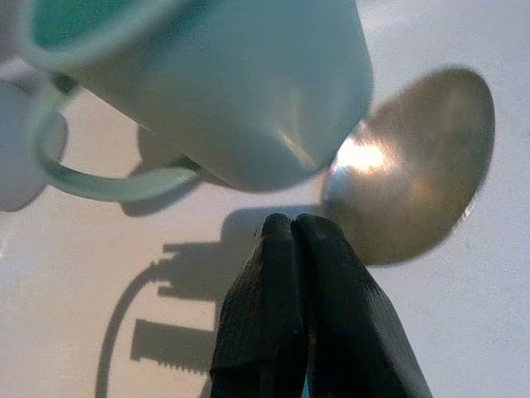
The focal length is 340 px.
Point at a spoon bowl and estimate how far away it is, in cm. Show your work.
Location: (414, 166)
Endpoints: (372, 117), (465, 213)
Span in the image = √((465 - 372)² + (213 - 117)²) = 134 px
True span ≈ 4.4 cm
Depth = focal length × true span / span in the image = 340 × 4.4 / 134 = 11.2 cm
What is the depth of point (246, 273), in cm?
7.4
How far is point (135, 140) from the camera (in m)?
0.186
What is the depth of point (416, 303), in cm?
9.7
